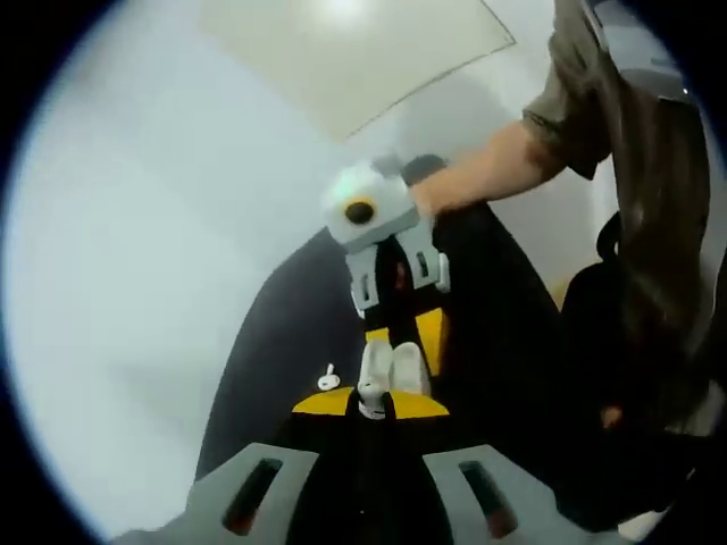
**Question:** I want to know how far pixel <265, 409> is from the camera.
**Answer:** It's 28.7 cm away.

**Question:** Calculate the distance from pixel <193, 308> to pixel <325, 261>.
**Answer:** Just about 44.1 cm.

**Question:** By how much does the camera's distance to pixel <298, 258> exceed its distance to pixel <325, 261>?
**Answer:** Something like 17.9 cm.

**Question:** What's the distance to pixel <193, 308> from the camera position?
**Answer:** Pixel <193, 308> sits about 54.9 cm away.

